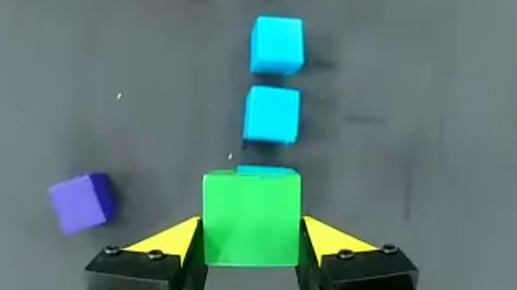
**Question:** Treated as a south-up map, would the purple cube at 84,202 lie to the north of the blue cube at 276,45? Format: JSON
**Answer:** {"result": "yes"}

**Question:** After turning the picture upside down, would the green cube at 250,207 end up nearer the top edge than the blue cube at 276,45? Format: JSON
**Answer:** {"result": "yes"}

**Question:** In standard image pixel coordinates, would the check x(the blue cube at 276,45) < x(the purple cube at 84,202) pass? Format: JSON
**Answer:** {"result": "no"}

**Question:** If the blue cube at 276,45 and the purple cube at 84,202 swapped places, on which side of the purple cube at 84,202 would the blue cube at 276,45 then be in the image, right or left? Format: JSON
**Answer:** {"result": "left"}

